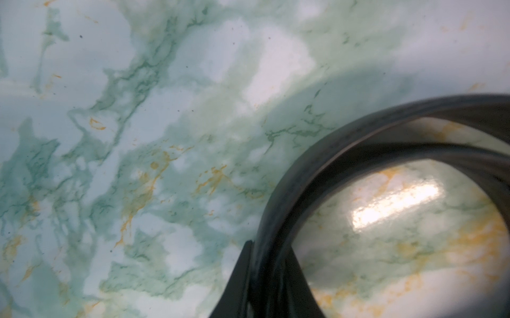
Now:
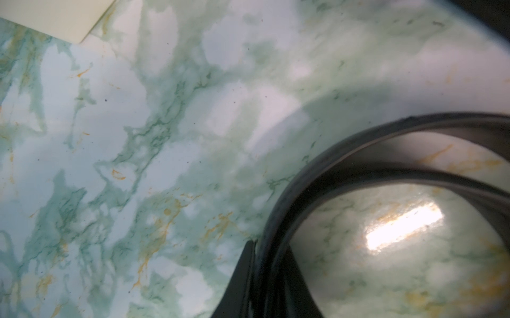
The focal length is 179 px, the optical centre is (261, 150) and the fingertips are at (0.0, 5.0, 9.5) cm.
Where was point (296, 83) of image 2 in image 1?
[304, 24]
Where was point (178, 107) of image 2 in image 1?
[168, 47]
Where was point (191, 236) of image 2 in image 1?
[180, 191]
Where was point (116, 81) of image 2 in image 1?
[93, 13]
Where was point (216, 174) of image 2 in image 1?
[210, 125]
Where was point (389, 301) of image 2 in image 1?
[381, 252]
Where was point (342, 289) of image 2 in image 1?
[335, 242]
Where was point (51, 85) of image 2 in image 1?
[11, 15]
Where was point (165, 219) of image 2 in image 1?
[152, 174]
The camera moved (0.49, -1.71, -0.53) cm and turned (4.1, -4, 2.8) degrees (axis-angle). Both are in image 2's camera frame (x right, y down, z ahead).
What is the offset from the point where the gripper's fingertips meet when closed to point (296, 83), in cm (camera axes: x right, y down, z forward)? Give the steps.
In image 1: (304, 24)
Lens distortion: small
Without the rotation = (304, 24) rotated by (-4.1, 4, -2.8) degrees = (309, 38)
Shift in y = 38 - 83 = -45 px
Pixels from centre = 38 - 150 = -112 px
Depth = (focal length * move down - pixels from centre * move ahead) / shift = (179 * (-1.71) - (-112) * (-0.53)) / (-45) = (-306.09 - 59.36) / (-45) = -365.45 / (-45) = 8.1 cm
Right of the camera ≈ 1.6 cm
Down from the camera ≈ -2.8 cm
From the fingertips = (right, down, depth) - fingertips = (1.6, -2.8, 8.1) - (0.0, 5.0, 9.5) = (1.6, -7.8, -1.4) cm
If I closed now, would that point be between the fingertips? no
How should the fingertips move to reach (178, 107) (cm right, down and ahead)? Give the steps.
In image 1: (168, 47)
Lens distortion: small
Without the rotation = (168, 47) rotated by (-4.1, 4, -2.8) degrees = (182, 70)
Shift in y = 70 - 107 = -37 px
Pixels from centre = 70 - 150 = -80 px
Depth = (focal length * move down - pixels from centre * move ahead) / shift = (179 * (-1.71) - (-80) * (-0.53)) / (-37) = (-306.09 - 42.4) / (-37) = -348.49 / (-37) = 9.4 cm
Right of the camera = (x - centre x) * depth / focal length = (178 - 261) * 9.4 / 179 = -4.4 cm
Down from the camera = (y - centre y) * depth / focal length = (107 - 150) * 9.4 / 179 = -2.3 cm
From the fingertips = (right, down, depth) - fingertips = (-4.4, -2.3, 9.4) - (0.0, 5.0, 9.5) = (-4.4, -7.3, -0.1) cm
If I closed now, would that point be between the fingertips? no
